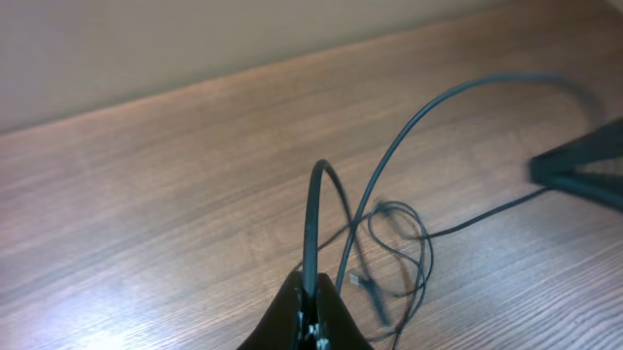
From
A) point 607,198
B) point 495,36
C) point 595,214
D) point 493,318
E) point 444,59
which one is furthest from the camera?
point 495,36

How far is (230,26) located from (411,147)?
0.346 metres

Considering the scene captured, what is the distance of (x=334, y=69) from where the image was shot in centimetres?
57.8

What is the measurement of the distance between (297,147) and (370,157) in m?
0.116

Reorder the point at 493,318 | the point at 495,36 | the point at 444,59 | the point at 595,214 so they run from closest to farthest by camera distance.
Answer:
the point at 493,318, the point at 595,214, the point at 444,59, the point at 495,36

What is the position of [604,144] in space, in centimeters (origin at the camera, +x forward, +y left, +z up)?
(18.3, -17.2, 1.9)

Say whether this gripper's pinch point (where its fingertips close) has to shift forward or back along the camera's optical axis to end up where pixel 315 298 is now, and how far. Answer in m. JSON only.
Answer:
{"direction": "back", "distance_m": 0.020}

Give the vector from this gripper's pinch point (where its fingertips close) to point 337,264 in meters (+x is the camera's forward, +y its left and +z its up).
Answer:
(0.324, -0.035, -0.085)

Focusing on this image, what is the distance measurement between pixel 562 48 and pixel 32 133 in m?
0.986

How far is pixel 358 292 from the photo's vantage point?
405mm

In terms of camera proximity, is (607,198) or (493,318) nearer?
(607,198)

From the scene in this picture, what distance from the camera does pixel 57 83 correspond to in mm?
453

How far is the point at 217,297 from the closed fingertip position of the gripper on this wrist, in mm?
339

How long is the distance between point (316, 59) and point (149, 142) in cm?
32.3

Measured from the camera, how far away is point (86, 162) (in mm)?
461

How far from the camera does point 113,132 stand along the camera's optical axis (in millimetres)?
487

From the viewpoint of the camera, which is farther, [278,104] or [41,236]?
[278,104]

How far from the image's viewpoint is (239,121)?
1.681 ft

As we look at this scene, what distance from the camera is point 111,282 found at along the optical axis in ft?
1.282

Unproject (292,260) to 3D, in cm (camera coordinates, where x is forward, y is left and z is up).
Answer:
(41.8, 2.6, -11.2)

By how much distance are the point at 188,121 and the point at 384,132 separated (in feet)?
1.044

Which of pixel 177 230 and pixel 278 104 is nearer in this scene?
pixel 177 230

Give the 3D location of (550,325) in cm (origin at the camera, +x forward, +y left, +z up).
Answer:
(40.3, -30.8, -19.3)

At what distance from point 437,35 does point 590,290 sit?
0.508m

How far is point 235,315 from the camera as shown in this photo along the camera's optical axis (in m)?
0.383

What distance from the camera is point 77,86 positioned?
1.543ft

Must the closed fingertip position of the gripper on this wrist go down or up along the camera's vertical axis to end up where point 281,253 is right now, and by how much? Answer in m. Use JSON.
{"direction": "down", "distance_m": 0.070}
